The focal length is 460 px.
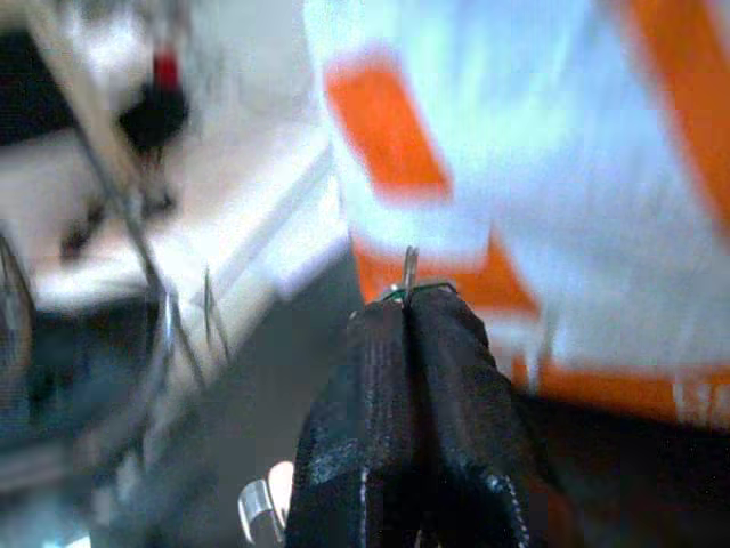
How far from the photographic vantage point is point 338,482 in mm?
56

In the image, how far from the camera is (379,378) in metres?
0.07

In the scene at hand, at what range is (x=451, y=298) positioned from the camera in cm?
8.9

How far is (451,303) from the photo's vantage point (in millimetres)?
87

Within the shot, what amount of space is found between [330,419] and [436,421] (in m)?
0.01

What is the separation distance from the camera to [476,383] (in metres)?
0.07

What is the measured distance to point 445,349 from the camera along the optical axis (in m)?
0.07

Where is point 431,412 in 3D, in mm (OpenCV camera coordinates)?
(9, 20, 64)

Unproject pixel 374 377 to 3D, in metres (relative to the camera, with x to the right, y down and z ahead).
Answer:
(0.001, 0.015, 0.066)

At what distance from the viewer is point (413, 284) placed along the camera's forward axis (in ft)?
0.33

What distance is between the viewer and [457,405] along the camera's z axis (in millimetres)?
62

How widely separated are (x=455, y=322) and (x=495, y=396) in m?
0.02

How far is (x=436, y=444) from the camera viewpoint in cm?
6.1

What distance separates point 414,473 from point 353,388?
1.4cm

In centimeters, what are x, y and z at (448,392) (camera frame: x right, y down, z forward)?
(1.2, 1.7, 6.5)
